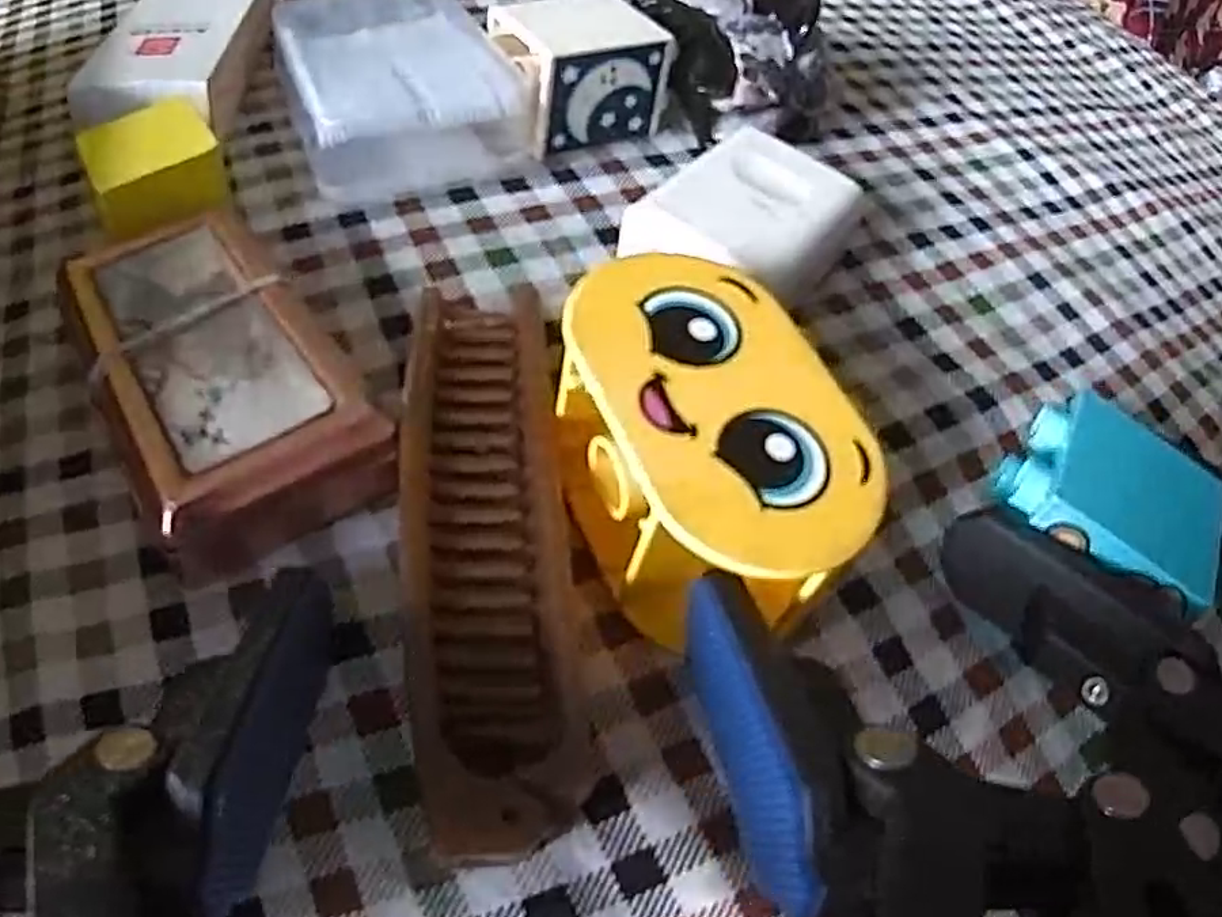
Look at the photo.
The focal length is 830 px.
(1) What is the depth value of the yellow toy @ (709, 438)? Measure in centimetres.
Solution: Approximately 11.4 cm.
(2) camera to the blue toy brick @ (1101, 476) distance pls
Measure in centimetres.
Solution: It's about 11.2 cm away.
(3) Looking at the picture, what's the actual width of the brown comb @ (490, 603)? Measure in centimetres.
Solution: It's about 2.4 cm across.
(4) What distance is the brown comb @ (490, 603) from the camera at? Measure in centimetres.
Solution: I'd say 11.5 cm.
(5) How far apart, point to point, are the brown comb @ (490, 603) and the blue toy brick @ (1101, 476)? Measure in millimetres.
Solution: Somewhere around 103 mm.
